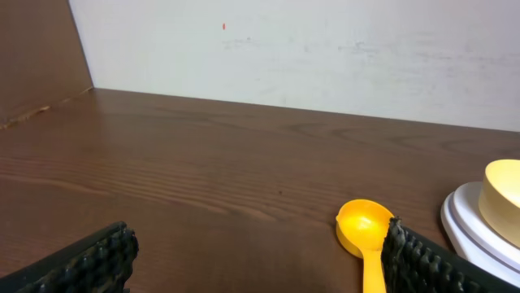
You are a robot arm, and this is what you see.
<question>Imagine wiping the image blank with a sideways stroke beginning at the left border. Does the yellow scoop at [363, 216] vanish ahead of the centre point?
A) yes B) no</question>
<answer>B) no</answer>
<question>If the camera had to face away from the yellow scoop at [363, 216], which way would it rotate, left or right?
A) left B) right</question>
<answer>A) left</answer>
